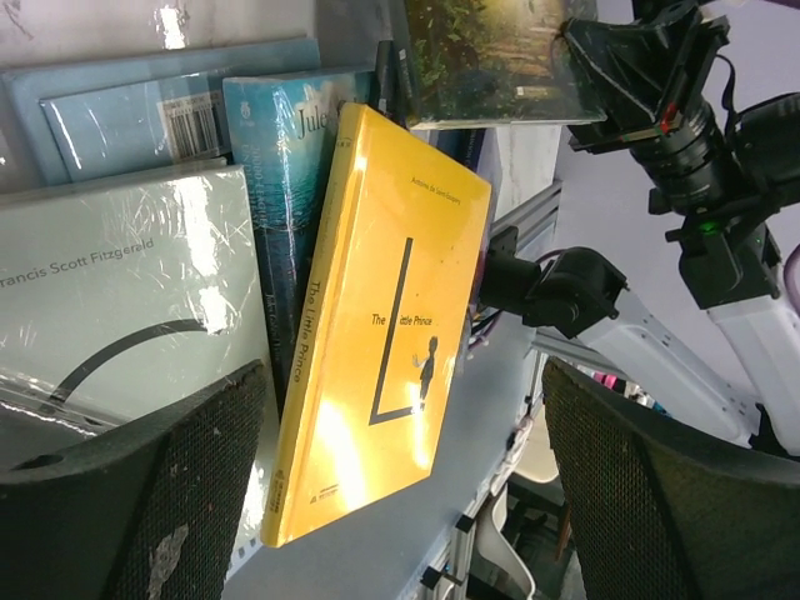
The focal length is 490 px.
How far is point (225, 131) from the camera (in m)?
0.22
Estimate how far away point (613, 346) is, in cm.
49.2
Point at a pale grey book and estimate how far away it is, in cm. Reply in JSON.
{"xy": [113, 300], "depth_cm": 18.2}
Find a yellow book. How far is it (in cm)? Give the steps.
Position in the image: (375, 325)
Opposite edges: (347, 513), (419, 140)
Size in the image = sqrt((419 - 347)^2 + (513 - 140)^2) = 380 px
True size ≈ 21.2 cm
Depth = focal length * true size / size in the image = 490 * 21.2 / 380 = 27.3 cm
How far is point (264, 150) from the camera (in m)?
0.21
